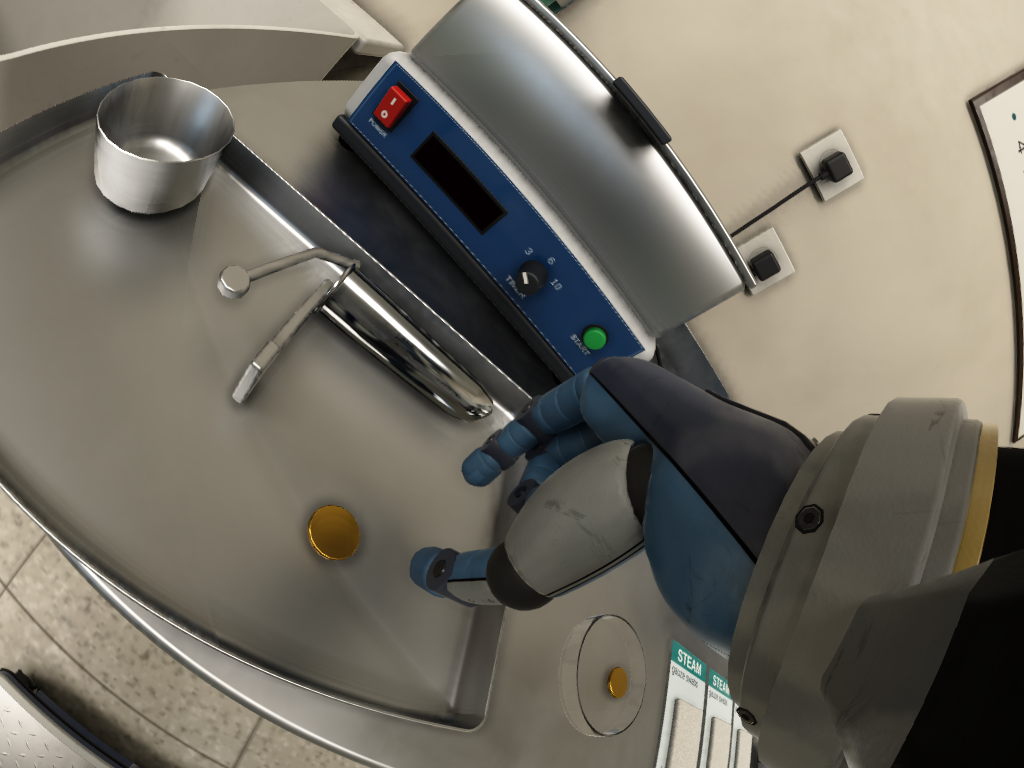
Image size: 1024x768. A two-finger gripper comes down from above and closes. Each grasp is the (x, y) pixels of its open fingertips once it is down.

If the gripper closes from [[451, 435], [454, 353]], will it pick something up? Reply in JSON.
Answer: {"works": false, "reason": "off_balance"}

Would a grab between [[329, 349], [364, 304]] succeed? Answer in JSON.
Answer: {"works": true}

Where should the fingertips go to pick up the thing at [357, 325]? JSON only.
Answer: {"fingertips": [[334, 270], [340, 371]]}

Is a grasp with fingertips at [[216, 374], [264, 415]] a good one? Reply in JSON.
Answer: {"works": true}

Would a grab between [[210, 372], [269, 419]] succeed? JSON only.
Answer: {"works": true}

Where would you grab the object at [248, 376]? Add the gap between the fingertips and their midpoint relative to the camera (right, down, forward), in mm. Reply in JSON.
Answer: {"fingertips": [[221, 369], [268, 407]], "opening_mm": 26, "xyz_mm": [-109, 2, 149]}

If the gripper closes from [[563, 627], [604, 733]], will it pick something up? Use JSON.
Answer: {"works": false, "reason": "blocked"}

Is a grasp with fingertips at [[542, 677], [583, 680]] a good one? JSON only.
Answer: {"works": true}

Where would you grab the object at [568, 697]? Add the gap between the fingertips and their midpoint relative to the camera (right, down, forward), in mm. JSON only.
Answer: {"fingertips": [[547, 678], [581, 684]], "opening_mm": 34, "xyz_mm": [32, 178, 207]}

